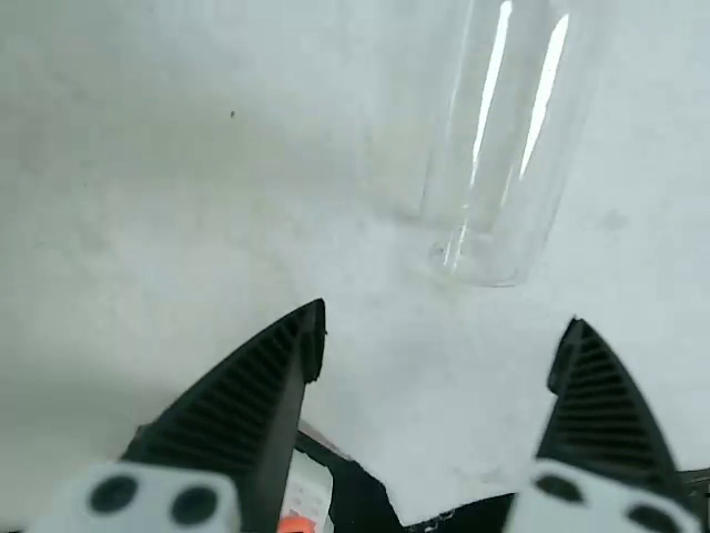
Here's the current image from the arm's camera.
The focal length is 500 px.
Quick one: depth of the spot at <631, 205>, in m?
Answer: ~0.189 m
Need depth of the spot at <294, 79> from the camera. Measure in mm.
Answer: ~175 mm
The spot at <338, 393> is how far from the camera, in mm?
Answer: ~232 mm
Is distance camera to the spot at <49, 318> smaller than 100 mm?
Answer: no
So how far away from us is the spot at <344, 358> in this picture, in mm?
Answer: ~224 mm
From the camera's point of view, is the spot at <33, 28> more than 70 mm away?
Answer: yes
